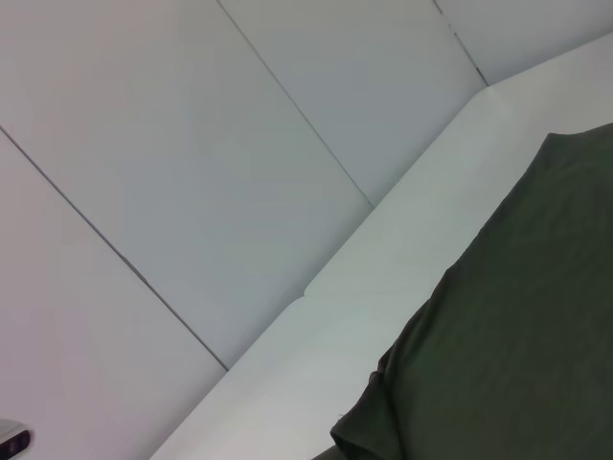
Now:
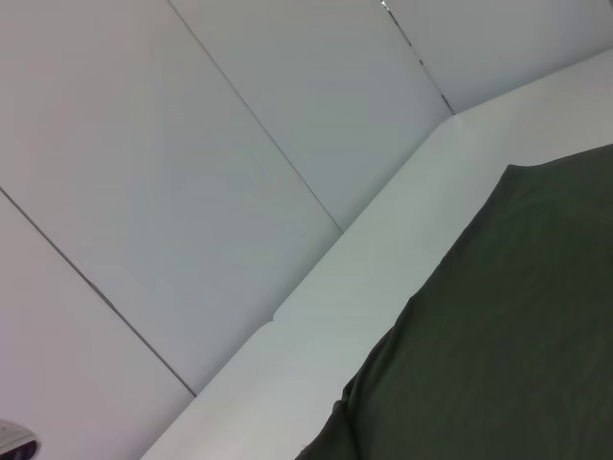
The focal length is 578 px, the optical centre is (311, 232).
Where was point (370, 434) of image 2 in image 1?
[408, 405]
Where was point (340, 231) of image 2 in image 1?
[371, 206]
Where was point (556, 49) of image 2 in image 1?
[596, 15]
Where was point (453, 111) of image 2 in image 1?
[487, 83]
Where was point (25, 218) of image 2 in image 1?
[58, 192]
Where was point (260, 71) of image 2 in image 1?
[288, 43]
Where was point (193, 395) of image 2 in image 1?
[226, 369]
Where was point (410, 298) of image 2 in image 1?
[446, 270]
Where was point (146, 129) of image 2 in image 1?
[175, 104]
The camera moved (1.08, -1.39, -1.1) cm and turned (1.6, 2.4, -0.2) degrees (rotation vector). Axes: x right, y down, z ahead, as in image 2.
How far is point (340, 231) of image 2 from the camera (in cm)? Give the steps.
Same point in image 1: (371, 206)
Lens distortion: small
Corrected for the turn = (371, 206) rotated by (-1.6, -2.4, 0.2) degrees = (347, 222)
Shift in y = 222 − 231 = -9 px, too small to triangulate
Depth ≈ 106.5 cm
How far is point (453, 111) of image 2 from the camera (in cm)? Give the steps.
Same point in image 1: (487, 83)
Lens distortion: small
Corrected for the turn = (487, 83) rotated by (-1.6, -2.4, 0.2) degrees = (460, 102)
Shift in y = 102 − 111 = -9 px, too small to triangulate
Depth ≈ 119.7 cm
